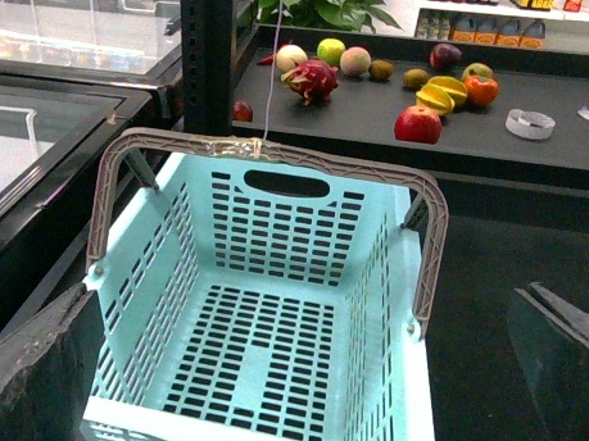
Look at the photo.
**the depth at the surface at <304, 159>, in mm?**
Its depth is about 405 millimetres.

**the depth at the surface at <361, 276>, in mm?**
Its depth is about 675 millimetres.

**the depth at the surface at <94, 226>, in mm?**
Its depth is about 428 millimetres.

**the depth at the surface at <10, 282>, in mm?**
Its depth is about 528 millimetres.

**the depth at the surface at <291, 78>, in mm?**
Its depth is about 1246 millimetres.

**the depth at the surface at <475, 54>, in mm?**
Its depth is about 1573 millimetres.

